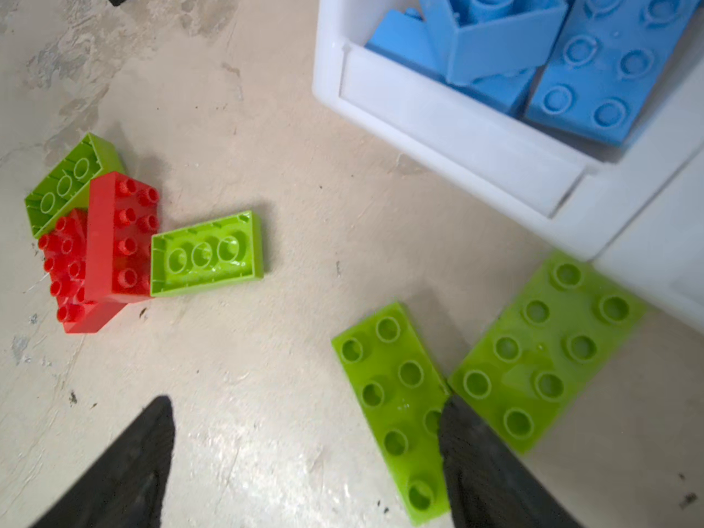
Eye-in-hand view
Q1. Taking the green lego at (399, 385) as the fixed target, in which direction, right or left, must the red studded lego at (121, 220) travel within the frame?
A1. Right

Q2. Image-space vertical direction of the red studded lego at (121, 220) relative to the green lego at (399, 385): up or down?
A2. Up

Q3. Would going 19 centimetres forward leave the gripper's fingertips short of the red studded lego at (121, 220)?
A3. Nope

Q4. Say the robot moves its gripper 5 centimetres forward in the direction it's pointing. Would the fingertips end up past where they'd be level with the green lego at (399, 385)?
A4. Yep

